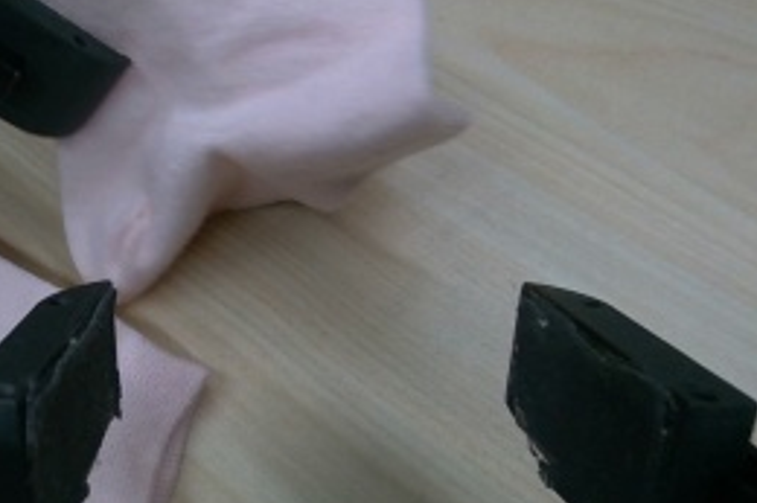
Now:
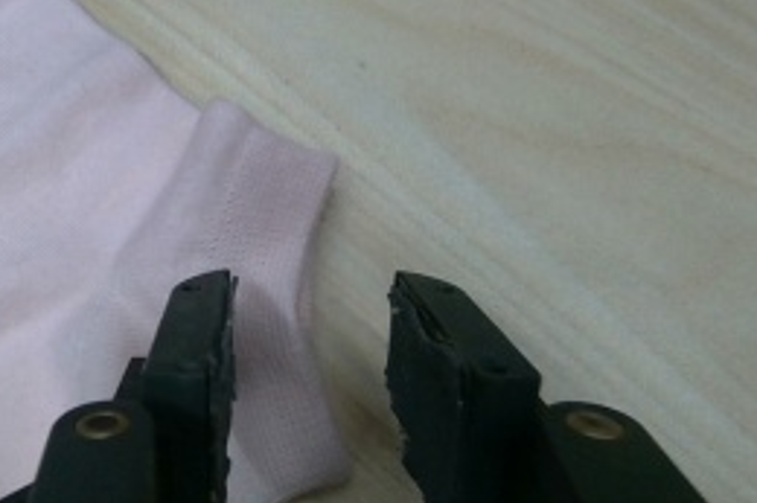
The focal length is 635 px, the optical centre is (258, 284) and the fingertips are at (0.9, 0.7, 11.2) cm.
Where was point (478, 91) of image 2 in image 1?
[533, 26]
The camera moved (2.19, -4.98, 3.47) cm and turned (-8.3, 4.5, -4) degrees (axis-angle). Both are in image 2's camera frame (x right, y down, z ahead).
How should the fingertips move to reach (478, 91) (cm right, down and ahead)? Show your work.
In image 1: (533, 26)
Lens distortion: small
With the camera's turn undone = (533, 26) rotated by (8.3, -4.5, 4) degrees = (513, -58)
Shift in y = -58 - 91 = -149 px
Pixels from centre = -58 - 284 = -342 px
Depth = (focal length × move down - pixels from centre × move ahead) / shift = (635 × (-4.98) - (-342) × 3.47) / (-149) = (-3162.3 - (-1186.74)) / (-149) = -1975.56 / (-149) = 13.3 cm
Right of the camera = (x - centre x) × depth / focal length = (478 - 258) × 13.3 / 635 = 4.6 cm
Down from the camera = (y - centre y) × depth / focal length = (91 - 284) × 13.3 / 635 = -4.0 cm
Offset = (right, down, depth) - fingertips = (4.6, -4.0, 13.3) - (0.9, 0.7, 11.2) = (3.7, -4.7, 2.1) cm
Between the fingers? no
